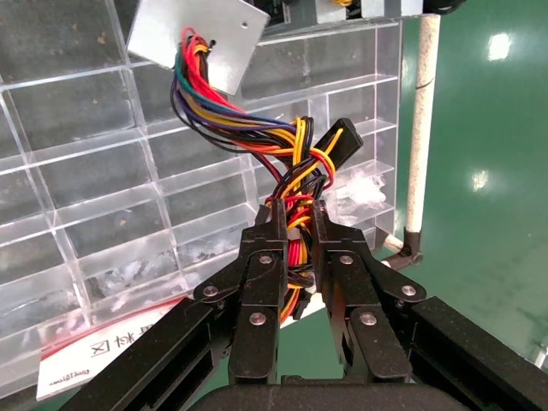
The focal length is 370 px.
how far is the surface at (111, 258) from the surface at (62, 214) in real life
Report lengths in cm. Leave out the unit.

8.8

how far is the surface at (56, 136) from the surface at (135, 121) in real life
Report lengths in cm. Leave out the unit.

8.8

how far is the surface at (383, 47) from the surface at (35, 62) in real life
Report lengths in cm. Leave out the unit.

46.8

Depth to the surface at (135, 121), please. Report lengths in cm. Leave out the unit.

45.6

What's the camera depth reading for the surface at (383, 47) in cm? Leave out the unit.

57.7

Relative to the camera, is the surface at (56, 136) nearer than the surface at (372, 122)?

Yep.

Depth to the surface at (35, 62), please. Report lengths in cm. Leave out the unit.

38.6

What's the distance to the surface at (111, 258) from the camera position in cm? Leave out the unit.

50.8

